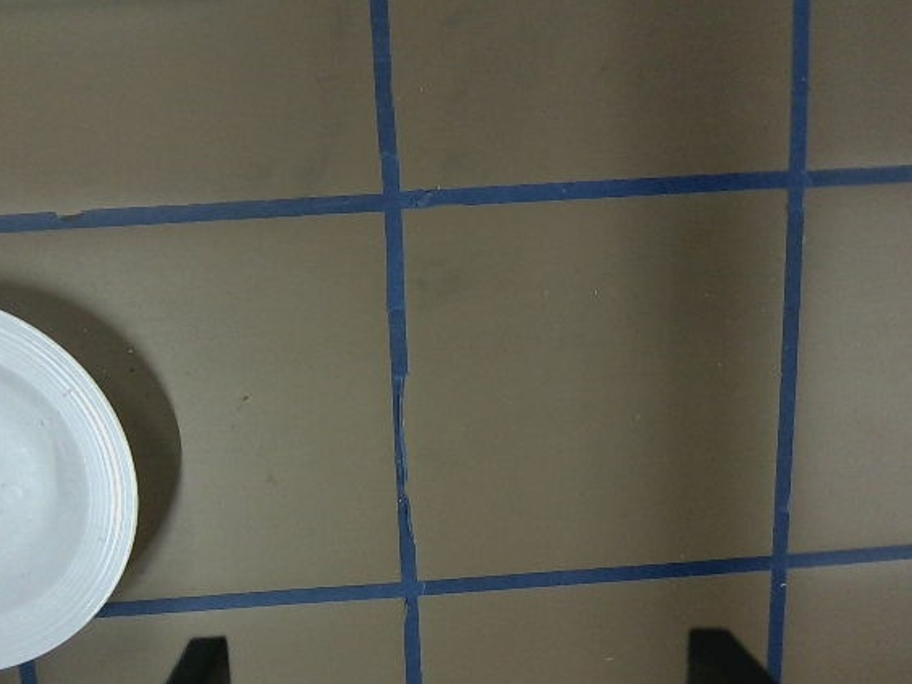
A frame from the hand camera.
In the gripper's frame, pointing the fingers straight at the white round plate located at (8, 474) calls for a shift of 24.3 centimeters to the left and 3.1 centimeters down.
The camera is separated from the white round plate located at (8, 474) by 44.5 centimeters.
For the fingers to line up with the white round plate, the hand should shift 24.3 centimeters to the left.
